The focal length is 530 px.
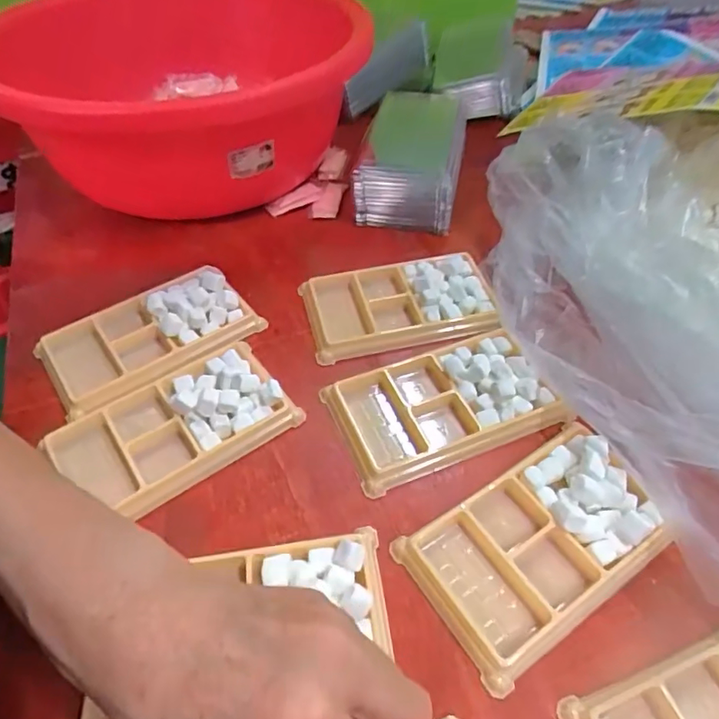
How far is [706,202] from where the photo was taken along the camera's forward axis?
0.388 meters

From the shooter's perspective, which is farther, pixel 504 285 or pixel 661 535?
pixel 504 285

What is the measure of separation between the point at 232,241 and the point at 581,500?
12.85 inches

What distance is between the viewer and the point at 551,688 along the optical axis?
23.3 cm

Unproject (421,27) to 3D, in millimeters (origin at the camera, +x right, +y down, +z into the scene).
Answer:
(57, -309, 493)

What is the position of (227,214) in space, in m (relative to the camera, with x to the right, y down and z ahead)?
(-0.111, -0.122, 0.446)

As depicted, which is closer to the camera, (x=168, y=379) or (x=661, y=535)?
(x=661, y=535)

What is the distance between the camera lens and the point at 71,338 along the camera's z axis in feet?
1.195

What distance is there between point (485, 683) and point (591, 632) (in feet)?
0.183

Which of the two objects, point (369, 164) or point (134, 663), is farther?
point (369, 164)

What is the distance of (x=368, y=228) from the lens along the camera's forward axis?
438 millimetres

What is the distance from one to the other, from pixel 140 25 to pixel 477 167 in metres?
0.342

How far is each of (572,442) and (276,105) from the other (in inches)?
10.84

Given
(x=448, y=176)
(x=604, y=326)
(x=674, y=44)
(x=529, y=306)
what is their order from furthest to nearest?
1. (x=674, y=44)
2. (x=448, y=176)
3. (x=529, y=306)
4. (x=604, y=326)

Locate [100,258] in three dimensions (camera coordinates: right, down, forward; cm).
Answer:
(-21.2, -8.3, 43.3)

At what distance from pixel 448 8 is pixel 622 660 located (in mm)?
600

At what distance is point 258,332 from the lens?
36.9cm

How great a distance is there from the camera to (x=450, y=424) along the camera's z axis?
0.327 meters

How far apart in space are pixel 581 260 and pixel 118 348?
306mm

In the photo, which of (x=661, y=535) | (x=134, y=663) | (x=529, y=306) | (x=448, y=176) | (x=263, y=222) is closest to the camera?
(x=134, y=663)

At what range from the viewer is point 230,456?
0.306 m

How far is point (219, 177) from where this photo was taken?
0.404m

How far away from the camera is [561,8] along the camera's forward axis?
26.73 inches
